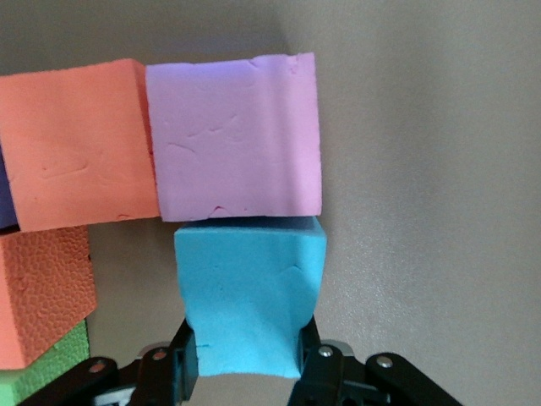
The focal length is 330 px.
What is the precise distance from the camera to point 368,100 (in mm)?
176

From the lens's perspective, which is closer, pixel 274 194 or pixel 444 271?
pixel 274 194

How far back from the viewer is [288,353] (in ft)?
0.43

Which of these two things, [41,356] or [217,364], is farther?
[41,356]

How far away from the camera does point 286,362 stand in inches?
5.21

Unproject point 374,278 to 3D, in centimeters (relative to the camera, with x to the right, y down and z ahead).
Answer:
(5.9, 4.3, 18.9)

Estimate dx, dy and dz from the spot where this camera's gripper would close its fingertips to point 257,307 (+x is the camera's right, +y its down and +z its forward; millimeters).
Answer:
(5, -19, -35)

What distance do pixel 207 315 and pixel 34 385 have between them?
0.10 metres

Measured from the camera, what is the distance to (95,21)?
0.18 m

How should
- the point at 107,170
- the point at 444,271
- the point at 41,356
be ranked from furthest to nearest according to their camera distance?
the point at 444,271
the point at 41,356
the point at 107,170

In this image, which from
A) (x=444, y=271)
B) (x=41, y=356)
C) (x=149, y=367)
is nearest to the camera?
(x=149, y=367)

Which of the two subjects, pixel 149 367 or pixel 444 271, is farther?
pixel 444 271

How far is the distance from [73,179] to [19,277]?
0.06 meters

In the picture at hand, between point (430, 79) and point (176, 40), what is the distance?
0.14m

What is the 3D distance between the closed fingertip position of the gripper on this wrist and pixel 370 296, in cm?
7.3

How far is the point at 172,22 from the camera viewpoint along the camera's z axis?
0.18 m

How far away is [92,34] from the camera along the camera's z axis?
0.18m

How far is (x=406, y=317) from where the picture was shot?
191 mm

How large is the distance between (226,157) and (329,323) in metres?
0.12

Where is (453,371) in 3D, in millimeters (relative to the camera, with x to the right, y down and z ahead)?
(109, 100, 194)

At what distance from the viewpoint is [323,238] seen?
0.407 ft

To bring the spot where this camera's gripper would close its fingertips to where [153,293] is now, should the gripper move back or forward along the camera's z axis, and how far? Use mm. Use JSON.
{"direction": "forward", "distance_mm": 32}

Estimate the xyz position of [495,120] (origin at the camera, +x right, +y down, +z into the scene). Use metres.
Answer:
(0.120, -0.045, 0.174)

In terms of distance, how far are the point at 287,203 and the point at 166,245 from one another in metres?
0.10

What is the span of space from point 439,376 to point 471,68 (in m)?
0.18

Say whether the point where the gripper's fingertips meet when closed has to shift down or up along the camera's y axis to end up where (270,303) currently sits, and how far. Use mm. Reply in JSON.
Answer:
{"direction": "up", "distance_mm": 21}

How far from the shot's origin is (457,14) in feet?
0.55
